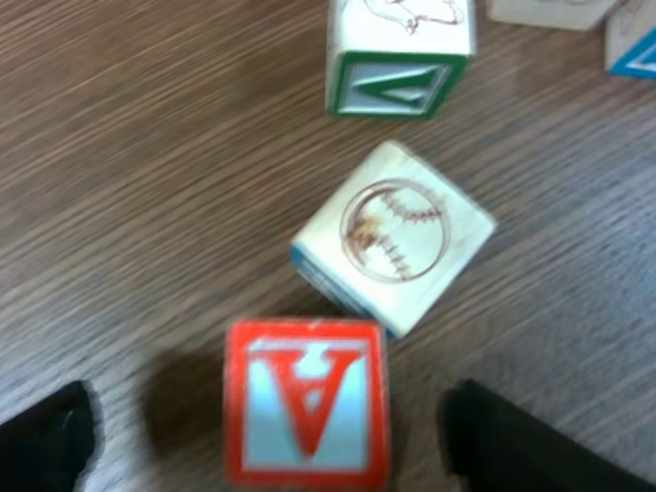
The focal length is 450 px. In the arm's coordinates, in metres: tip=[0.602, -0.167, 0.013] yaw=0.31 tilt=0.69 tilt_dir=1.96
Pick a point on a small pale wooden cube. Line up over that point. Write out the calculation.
Small pale wooden cube: pixel (390, 241)
Where the gripper would land: (273, 404)
Offset right in the image ≈ 0.024 m
Offset up in the image ≈ 0.033 m
Image right, in the arm's axes = (cos(yaw), sin(yaw)) = (cos(0.31), sin(0.31)) = (0.952, 0.305)
Image up, in the arm's axes = (-sin(yaw), cos(yaw)) = (-0.305, 0.952)
Move = offset right × image right + offset up × image up = 0.024 × (0.952, 0.305) + 0.033 × (-0.305, 0.952) = (0.013, 0.039) m
New position = tip + move = (0.602, -0.167) + (0.013, 0.039) = (0.615, -0.128) m
Distance to move = √(0.013² + 0.039²) = 0.041 m
Already lined up (within 0.02 m)? 0.041 ≥ 0.02, so no
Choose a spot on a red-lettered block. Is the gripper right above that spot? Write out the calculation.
Red-lettered block: pixel (305, 371)
Where the gripper would land: (273, 404)
Offset right in the image ≈ 0.007 m
Offset up in the image ≈ 0.007 m
Image right, in the arm's axes = (cos(yaw), sin(yaw)) = (cos(0.31), sin(0.31)) = (0.952, 0.305)
Image up, in the arm's axes = (-sin(yaw), cos(yaw)) = (-0.305, 0.952)
Move = offset right × image right + offset up × image up = 0.007 × (0.952, 0.305) + 0.007 × (-0.305, 0.952) = (0.005, 0.009) m
New position = tip + move = (0.602, -0.167) + (0.005, 0.009) = (0.607, -0.158) m
Distance to move = √(0.005² + 0.009²) = 0.010 m
Lined up (within 0.02 m)? 0.010 < 0.02, so yes
